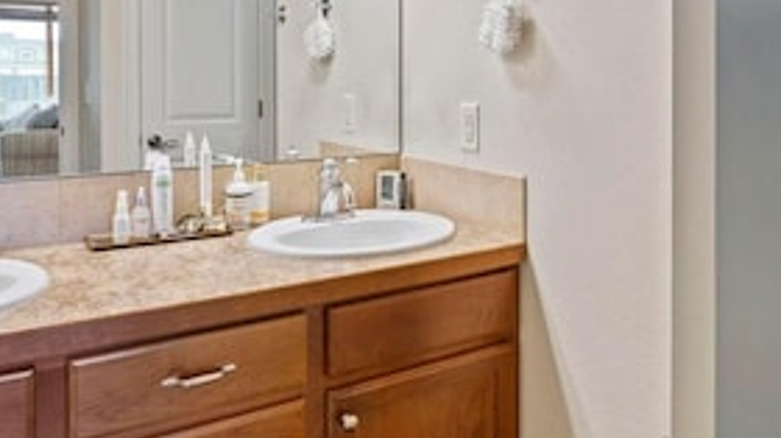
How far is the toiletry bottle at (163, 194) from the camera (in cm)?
172.2
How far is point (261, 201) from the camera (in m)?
1.87
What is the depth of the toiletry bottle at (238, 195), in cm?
182.0
